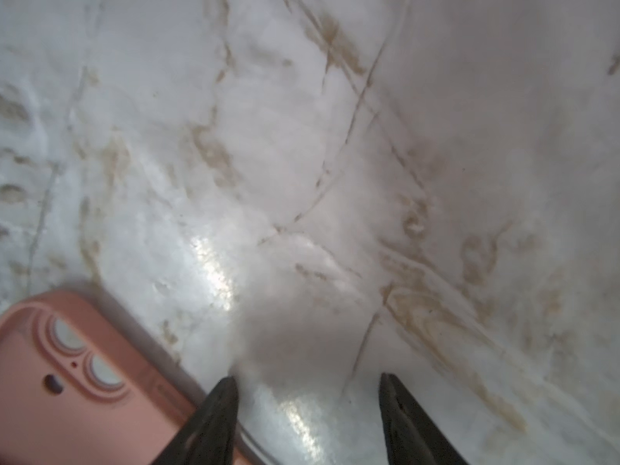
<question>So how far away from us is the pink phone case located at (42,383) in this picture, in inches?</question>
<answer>roughly 3.6 inches</answer>
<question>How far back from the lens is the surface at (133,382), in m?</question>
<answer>roughly 0.087 metres</answer>
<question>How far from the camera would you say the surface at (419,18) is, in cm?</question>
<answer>roughly 8.4 centimetres</answer>
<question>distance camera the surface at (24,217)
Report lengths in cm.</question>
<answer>roughly 8.9 centimetres</answer>
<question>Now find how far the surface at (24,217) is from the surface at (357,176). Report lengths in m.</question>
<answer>roughly 0.114 metres</answer>
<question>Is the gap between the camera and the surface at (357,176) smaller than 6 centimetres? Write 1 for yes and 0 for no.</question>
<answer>0</answer>
